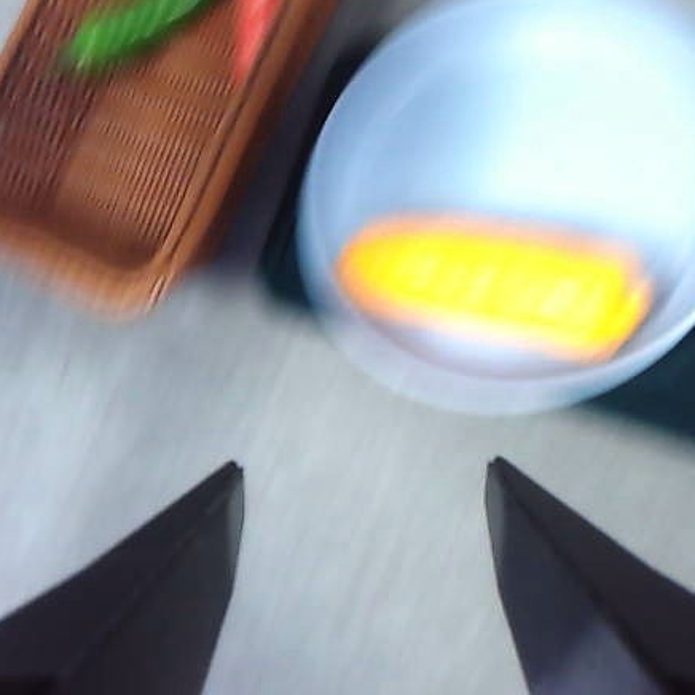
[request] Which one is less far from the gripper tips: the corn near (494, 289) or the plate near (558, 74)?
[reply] The corn.
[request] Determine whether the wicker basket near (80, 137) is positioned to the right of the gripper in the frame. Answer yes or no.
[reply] No.
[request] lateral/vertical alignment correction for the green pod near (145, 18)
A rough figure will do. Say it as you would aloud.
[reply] Left thirteen centimetres; up eight centimetres.
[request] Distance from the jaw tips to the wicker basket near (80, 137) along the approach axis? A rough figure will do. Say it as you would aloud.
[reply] Thirty-six centimetres.
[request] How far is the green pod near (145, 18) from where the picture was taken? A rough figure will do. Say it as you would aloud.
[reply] Forty-three centimetres.
